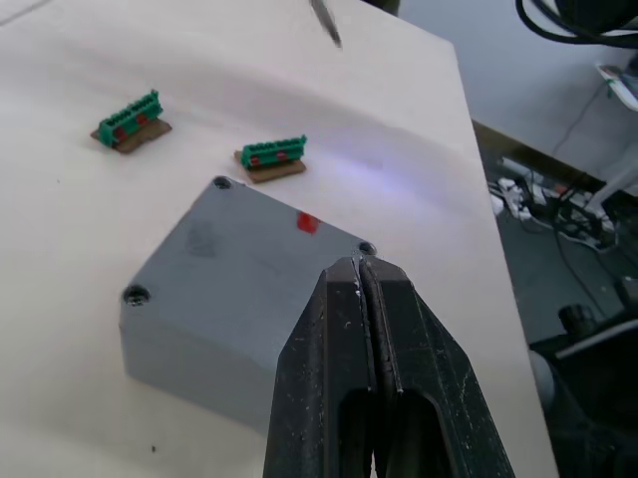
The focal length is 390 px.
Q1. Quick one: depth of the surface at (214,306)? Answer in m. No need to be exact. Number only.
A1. 0.12

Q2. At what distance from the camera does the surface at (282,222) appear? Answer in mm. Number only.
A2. 156

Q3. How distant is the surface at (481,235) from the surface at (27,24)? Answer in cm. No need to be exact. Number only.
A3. 35

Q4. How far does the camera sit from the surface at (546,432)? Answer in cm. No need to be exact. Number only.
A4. 20

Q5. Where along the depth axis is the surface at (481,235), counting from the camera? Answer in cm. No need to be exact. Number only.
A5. 28

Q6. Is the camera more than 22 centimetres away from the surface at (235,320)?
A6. nope

